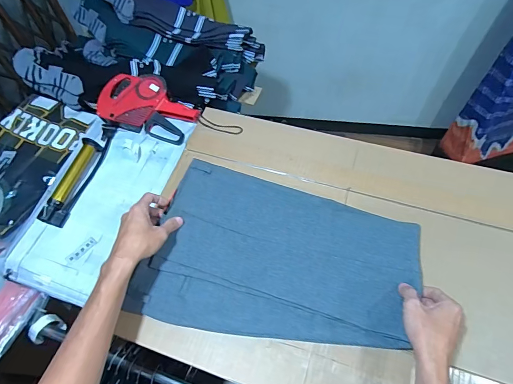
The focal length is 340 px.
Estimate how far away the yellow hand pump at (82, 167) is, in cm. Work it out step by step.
Edges: (108, 122), (49, 224)
Real span ≈ 25.0 cm
Span in the image = √((108 - 49)² + (224 - 122)²) = 118 px
Distance from the camera = focal length × real span / span in the image = 340 × 25.0 / 118 = 72.0 cm
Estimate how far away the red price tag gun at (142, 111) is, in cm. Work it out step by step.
Edges: (102, 88), (198, 119)
Real span ≈ 23.3 cm
Span in the image = √((198 - 102)² + (119 - 88)²) = 101 px
Distance from the camera = focal length × real span / span in the image = 340 × 23.3 / 101 = 78.4 cm
